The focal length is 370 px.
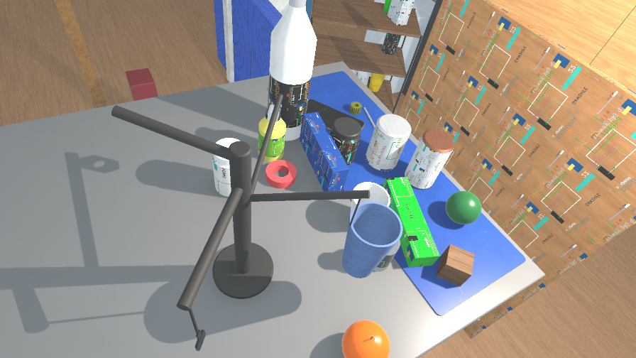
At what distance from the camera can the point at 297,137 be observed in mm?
858

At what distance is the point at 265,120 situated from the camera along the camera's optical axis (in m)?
0.742

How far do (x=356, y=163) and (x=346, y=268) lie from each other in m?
0.339

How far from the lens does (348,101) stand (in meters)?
0.980

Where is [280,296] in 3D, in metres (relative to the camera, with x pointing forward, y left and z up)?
(0.614, 0.063, -0.196)

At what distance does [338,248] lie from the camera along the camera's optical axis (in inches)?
27.13

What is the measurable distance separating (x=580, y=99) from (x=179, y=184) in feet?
3.101

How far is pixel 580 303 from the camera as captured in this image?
169.1cm

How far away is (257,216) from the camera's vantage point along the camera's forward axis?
71.0 centimetres

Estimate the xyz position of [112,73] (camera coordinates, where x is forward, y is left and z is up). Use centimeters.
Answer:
(228.0, 127.2, 65.3)

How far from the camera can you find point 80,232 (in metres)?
0.637

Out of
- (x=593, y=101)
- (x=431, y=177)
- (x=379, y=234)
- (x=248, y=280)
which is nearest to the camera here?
(x=379, y=234)

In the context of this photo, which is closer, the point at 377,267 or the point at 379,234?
the point at 379,234

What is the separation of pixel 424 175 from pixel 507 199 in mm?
538

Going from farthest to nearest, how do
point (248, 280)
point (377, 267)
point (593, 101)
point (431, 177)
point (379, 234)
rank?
point (593, 101) > point (431, 177) > point (377, 267) > point (248, 280) > point (379, 234)

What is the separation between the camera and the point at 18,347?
1.686 ft

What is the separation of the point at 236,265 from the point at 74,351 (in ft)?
0.814

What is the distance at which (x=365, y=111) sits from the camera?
3.142ft

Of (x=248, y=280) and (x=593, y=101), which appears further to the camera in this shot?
(x=593, y=101)

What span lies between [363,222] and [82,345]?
1.439ft

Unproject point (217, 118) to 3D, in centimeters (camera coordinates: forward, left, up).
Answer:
(87.2, 23.8, 14.4)

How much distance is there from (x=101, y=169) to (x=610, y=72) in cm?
152.8
